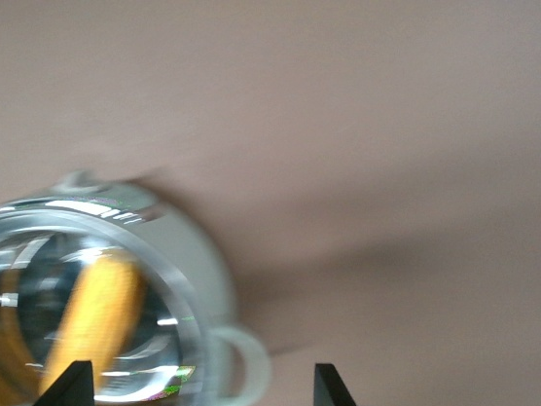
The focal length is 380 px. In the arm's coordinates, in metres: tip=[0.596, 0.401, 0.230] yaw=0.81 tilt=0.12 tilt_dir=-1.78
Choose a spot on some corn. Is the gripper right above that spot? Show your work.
Corn: pixel (103, 311)
Going straight down, the gripper lands at: (241, 253)
Error right in the image ~ -0.113 m
Error up in the image ~ -0.033 m
Image right, in the arm's axes = (cos(yaw), sin(yaw)) = (cos(0.81), sin(0.81)) = (0.689, 0.724)
Image up, in the arm's axes = (-sin(yaw), cos(yaw)) = (-0.724, 0.689)
Move = error right * image right + error up * image up = -0.113 * (0.689, 0.724) + (-0.033) * (-0.724, 0.689) = (-0.054, -0.105) m
Target = tip + move = (0.596, 0.401) + (-0.054, -0.105) = (0.542, 0.296) m
Length of the move = sqrt((-0.054)**2 + (-0.105)**2) = 0.118 m
Lined up (within 0.02 m)? 0.118 >= 0.02, so no
